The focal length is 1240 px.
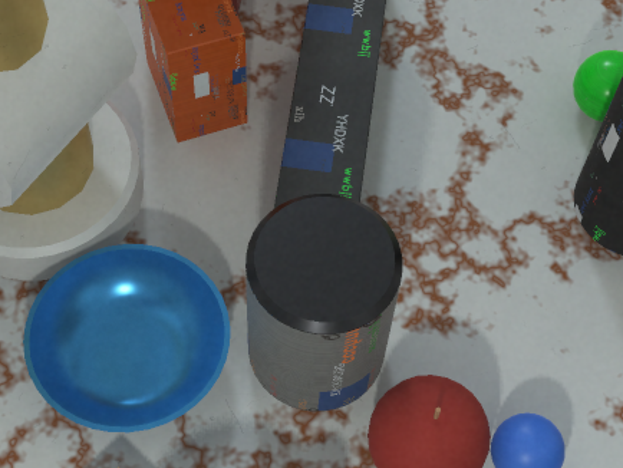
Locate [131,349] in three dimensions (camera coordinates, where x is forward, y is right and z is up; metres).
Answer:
(0.670, -0.097, -0.062)

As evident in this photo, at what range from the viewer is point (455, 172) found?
0.734 metres

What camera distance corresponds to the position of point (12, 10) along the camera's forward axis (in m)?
0.557

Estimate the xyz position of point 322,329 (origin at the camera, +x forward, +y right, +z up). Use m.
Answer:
(0.566, 0.005, -0.044)

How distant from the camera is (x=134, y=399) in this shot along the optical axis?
2.154ft

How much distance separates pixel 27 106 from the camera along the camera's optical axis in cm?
57.9

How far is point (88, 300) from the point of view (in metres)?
0.676

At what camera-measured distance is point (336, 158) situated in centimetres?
69.5

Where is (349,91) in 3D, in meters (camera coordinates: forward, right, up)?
(0.717, 0.022, 0.082)

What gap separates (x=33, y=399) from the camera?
0.659 metres

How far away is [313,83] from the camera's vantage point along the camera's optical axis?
718 mm

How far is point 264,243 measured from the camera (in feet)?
1.914
